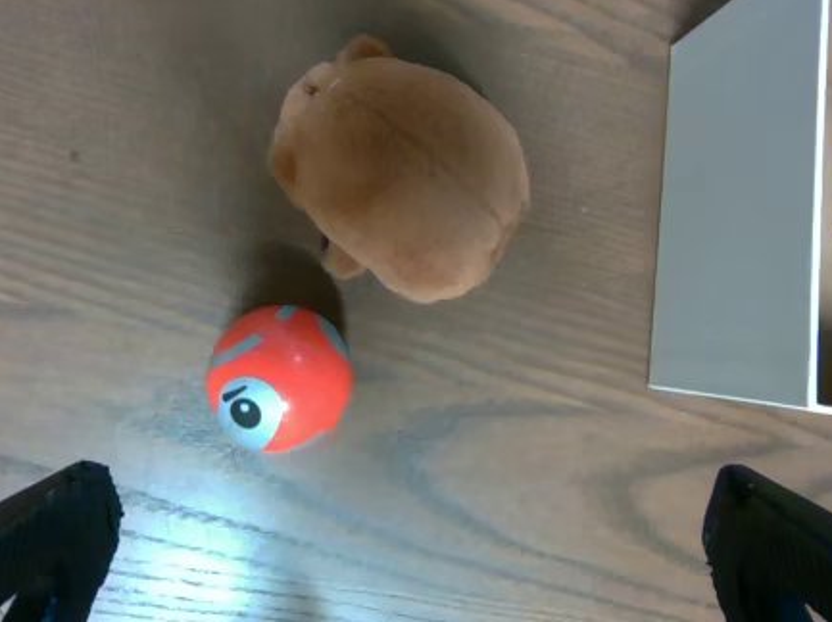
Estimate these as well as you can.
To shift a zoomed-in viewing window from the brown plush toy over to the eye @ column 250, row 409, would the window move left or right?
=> left
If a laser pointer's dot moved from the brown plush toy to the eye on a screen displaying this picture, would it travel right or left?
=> left
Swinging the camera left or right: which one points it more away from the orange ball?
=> right
